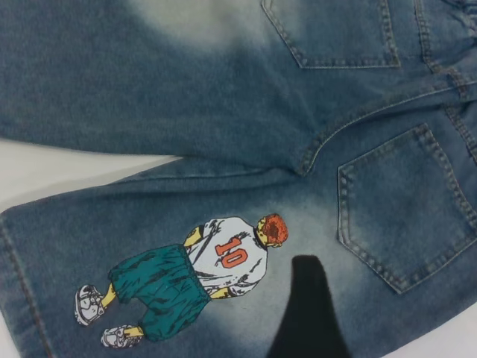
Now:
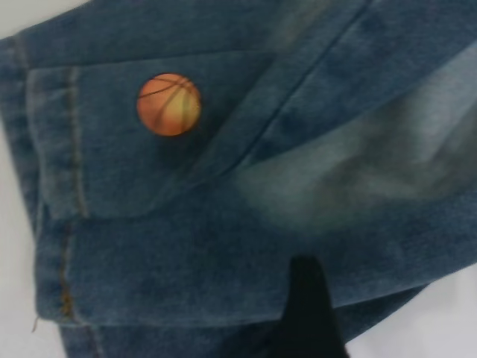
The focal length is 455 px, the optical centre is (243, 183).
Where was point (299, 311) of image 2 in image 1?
on the gripper
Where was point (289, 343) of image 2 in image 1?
on the gripper
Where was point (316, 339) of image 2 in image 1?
on the gripper
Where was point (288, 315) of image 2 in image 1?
on the gripper
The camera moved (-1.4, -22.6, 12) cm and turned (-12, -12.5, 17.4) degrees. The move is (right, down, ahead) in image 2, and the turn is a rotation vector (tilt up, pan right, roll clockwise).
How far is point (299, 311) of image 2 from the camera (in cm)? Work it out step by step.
Match in image 1: it moves with the camera, so can't triangulate
Depth by eye ≈ 9.7 cm
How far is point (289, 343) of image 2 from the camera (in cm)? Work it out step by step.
Match in image 1: it moves with the camera, so can't triangulate
Depth by eye ≈ 8.5 cm
